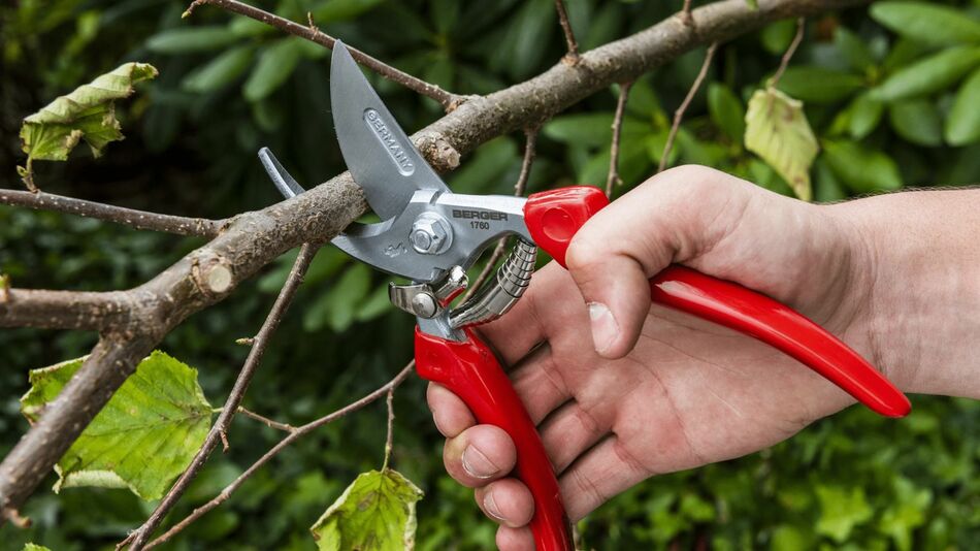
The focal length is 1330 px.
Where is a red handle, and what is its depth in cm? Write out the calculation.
Pixel: (722, 303)
Edges: (527, 201), (908, 402)
Size in pixels = sqrt((908 - 527)^2 + (402 - 201)^2) = 431 px
Physical size ≈ 13.8 cm
Distance = focal length * physical size / size in pixels = 1330 * 13.8 / 431 = 42.6 cm
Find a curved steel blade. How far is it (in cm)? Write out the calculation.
Pixel: (376, 141)
Edges: (334, 44), (406, 203)
Size in pixels = sqrt((406 - 334)^2 + (203 - 44)^2) = 175 px
Physical size ≈ 6.1 cm
Distance = focal length * physical size / size in pixels = 1330 * 6.1 / 175 = 46.4 cm
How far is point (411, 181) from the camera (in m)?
0.463
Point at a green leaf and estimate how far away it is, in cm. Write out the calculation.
Pixel: (130, 427)
Edges: (31, 421), (208, 421)
Size in pixels = 208 - 31 = 177 px
Physical size ≈ 5.9 cm
Distance = focal length * physical size / size in pixels = 1330 * 5.9 / 177 = 44.3 cm
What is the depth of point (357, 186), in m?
0.460
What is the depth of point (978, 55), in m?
0.673
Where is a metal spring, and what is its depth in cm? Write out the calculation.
Pixel: (498, 289)
Edges: (458, 328), (536, 247)
Size in pixels = sqrt((536 - 458)^2 + (328 - 247)^2) = 112 px
Physical size ≈ 4.0 cm
Distance = focal length * physical size / size in pixels = 1330 * 4.0 / 112 = 47.5 cm
